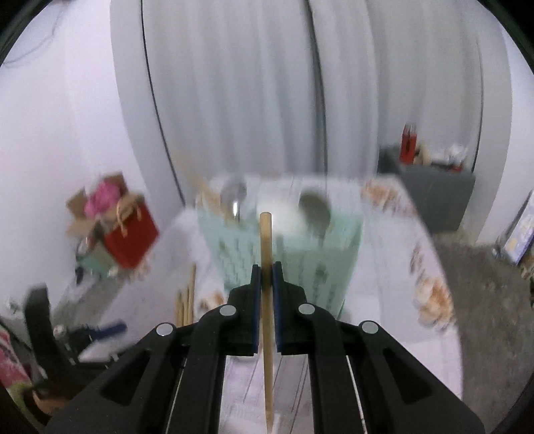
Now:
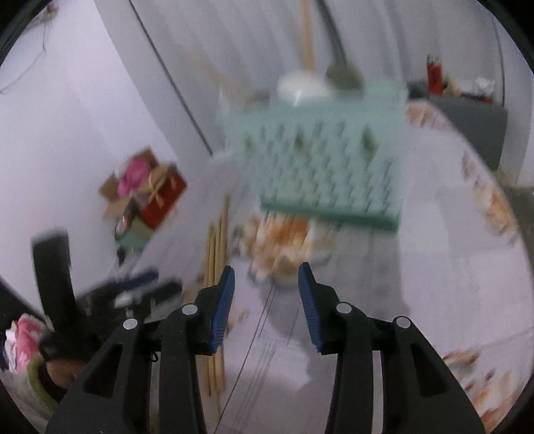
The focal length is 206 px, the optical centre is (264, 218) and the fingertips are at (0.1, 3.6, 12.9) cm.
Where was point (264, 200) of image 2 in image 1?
[229, 284]
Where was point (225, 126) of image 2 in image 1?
[204, 226]
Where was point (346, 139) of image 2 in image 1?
[303, 266]
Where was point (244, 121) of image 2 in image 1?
[221, 229]
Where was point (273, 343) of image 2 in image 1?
[231, 400]
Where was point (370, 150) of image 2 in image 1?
[321, 277]
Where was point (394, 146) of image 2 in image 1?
[340, 276]
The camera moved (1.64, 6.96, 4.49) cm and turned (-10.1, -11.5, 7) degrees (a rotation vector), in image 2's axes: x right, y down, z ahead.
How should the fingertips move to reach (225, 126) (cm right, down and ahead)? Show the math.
Match in image 1: (204, 226)
Lens distortion: too large to triangulate
Estimated depth ≈ 19.8 cm
Right of the camera ≈ -4.2 cm
Down from the camera ≈ -9.8 cm
From the fingertips = (right, down, depth) − fingertips = (-4.2, -9.8, 19.8) − (0.1, 3.6, 12.9) = (-4.3, -13.4, 6.9) cm
Is that point where the fingertips would close? no
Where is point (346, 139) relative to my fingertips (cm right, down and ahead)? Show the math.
Match in image 1: (303, 266)
Lens distortion: too large to triangulate
Estimated depth ≈ 14.6 cm
Right of the camera ≈ 6.5 cm
Down from the camera ≈ -6.4 cm
From the fingertips = (right, down, depth) − fingertips = (6.5, -6.4, 14.6) − (0.1, 3.6, 12.9) = (6.4, -10.0, 1.7) cm
Is that point where the fingertips would close? no
